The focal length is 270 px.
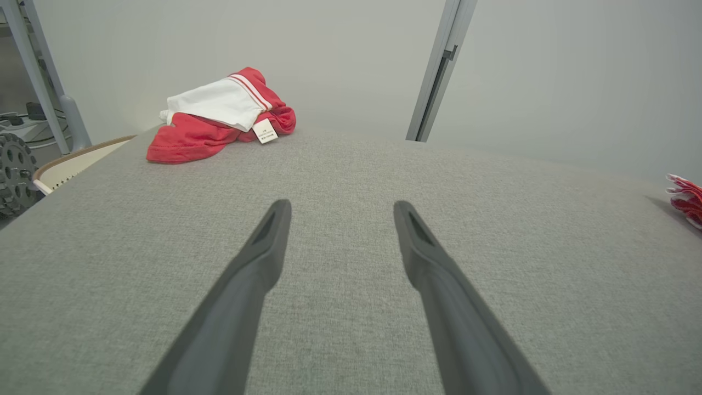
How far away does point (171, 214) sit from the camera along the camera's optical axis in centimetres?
24.3

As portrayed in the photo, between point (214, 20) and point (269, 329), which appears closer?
point (269, 329)

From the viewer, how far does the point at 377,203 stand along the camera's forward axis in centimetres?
28.9

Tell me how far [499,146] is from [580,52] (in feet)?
0.94

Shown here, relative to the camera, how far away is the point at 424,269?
75 mm

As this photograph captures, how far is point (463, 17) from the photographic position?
61.1cm

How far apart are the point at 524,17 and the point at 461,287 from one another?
2.544ft

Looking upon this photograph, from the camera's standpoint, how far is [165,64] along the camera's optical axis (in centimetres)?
67.8

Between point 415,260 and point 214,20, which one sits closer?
point 415,260

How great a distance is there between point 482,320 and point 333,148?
0.35m

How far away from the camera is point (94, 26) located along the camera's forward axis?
2.056 feet

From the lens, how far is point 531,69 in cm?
66.3

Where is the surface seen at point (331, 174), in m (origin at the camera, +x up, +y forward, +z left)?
(0.017, 0.325, 0.023)

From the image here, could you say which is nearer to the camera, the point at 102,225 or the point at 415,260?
the point at 415,260

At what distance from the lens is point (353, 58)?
2.171 ft

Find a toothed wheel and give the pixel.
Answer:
(13,169)

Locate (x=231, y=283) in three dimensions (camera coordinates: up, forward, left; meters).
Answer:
(-0.024, 0.067, 0.030)

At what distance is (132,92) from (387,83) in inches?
27.61
